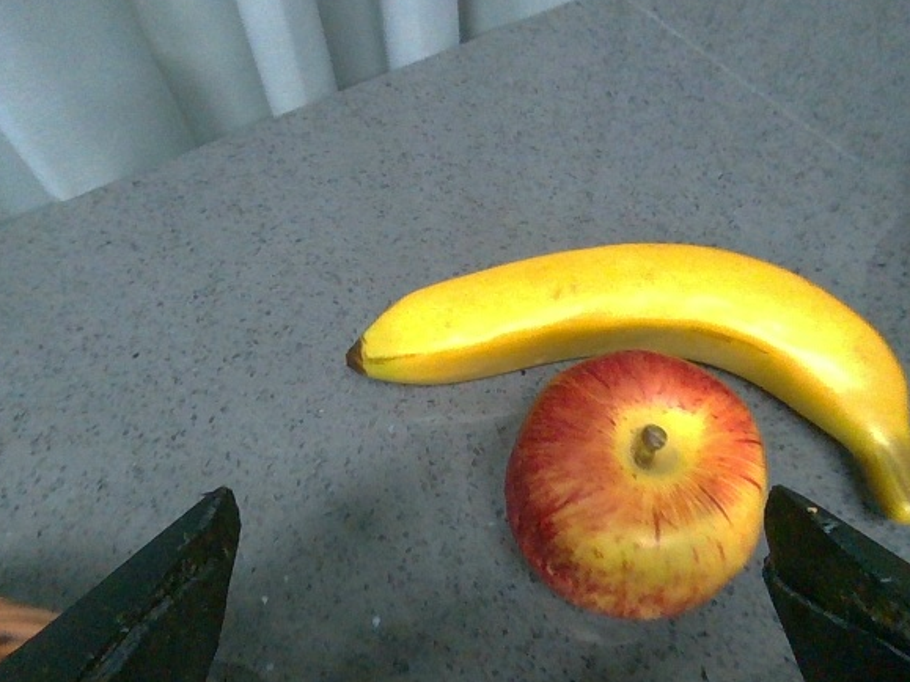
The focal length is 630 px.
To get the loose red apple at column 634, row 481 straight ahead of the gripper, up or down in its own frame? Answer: Down.
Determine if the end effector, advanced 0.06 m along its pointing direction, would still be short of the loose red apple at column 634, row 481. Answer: Nope.
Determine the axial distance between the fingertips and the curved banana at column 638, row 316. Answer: 0.117 m.
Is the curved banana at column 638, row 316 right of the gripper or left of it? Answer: Right.
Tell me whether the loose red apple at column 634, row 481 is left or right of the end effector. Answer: Right.
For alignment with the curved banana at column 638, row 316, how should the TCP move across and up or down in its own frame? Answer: 0.062 m right, then 0.023 m down.
